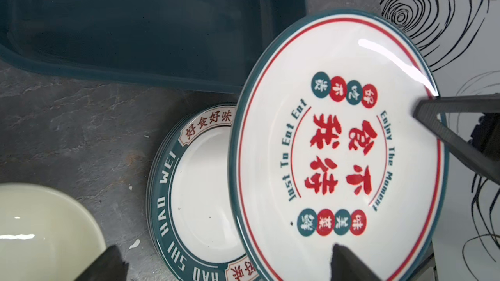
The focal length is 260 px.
[request] Which direction should the gripper move sideways to give the top plate at <338, 167> a wide berth?
[reply] left
[request] Would the fingertips undershoot the top plate at <338, 167> if the gripper advanced 50 millimetres?
[reply] yes
